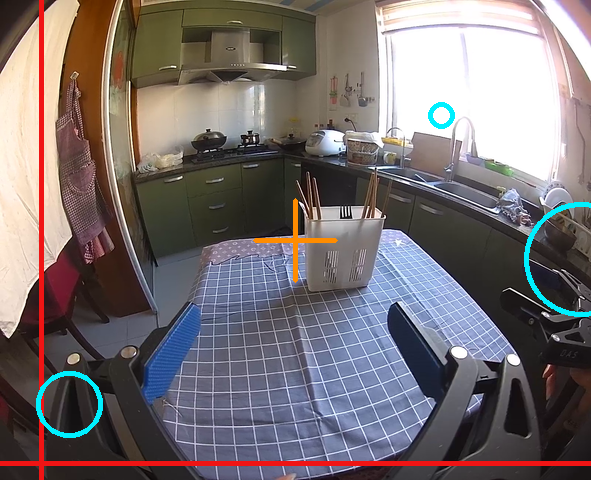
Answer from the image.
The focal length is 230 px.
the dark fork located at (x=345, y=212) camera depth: 43.2cm.
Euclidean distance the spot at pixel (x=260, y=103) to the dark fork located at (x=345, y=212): 221.8cm.
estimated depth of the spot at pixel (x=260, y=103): 207.8cm.
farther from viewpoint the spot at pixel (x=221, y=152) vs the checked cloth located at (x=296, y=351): The spot at pixel (x=221, y=152).
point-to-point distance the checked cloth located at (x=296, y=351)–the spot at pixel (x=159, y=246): 176.9cm.
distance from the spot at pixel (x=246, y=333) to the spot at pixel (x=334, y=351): 14.9cm.
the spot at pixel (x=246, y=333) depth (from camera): 35.6cm.
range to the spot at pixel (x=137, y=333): 109.4cm.
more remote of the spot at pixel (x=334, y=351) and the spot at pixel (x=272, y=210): The spot at pixel (x=272, y=210).
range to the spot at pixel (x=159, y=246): 167.8cm.
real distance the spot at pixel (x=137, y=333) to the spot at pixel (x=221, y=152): 159.5cm.
